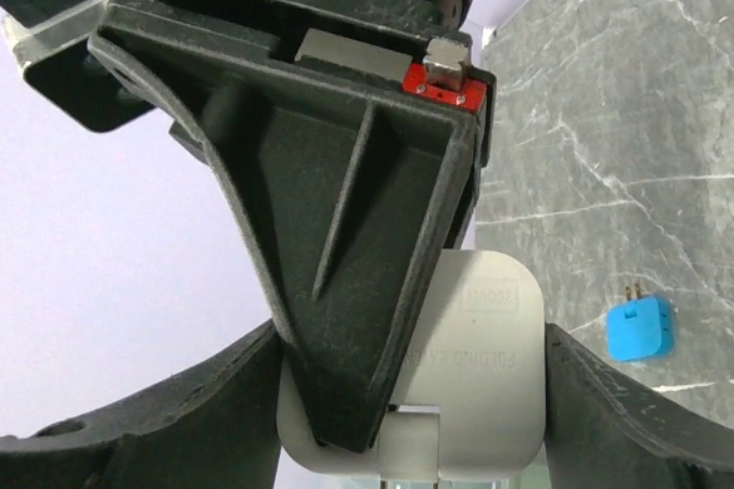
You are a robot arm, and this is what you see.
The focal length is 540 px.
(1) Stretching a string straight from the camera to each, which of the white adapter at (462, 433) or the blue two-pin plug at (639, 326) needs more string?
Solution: the blue two-pin plug
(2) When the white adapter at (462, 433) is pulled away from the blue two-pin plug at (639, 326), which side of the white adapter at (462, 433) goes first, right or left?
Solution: left
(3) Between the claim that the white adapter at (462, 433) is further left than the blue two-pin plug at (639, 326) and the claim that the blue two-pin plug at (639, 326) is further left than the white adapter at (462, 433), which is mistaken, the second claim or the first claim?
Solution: the second claim
